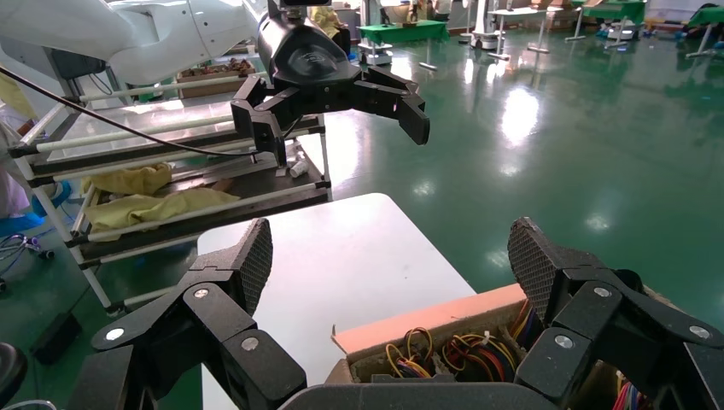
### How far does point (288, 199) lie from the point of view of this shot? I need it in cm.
167.8 cm, roughly.

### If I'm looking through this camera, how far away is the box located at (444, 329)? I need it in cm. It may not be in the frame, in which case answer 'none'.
Approximately 42.9 cm.

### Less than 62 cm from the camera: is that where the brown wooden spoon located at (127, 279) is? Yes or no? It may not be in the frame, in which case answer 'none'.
none

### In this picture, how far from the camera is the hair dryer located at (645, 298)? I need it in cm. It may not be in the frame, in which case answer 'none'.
none

